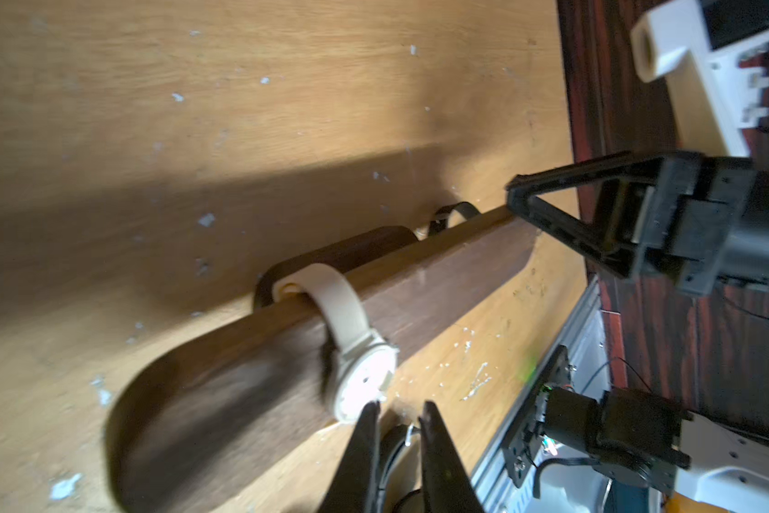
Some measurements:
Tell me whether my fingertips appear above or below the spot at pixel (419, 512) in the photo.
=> Above
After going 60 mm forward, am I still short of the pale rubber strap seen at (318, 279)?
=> No
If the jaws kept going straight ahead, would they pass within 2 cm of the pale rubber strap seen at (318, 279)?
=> No
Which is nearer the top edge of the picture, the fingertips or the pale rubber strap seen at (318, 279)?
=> The pale rubber strap seen at (318, 279)
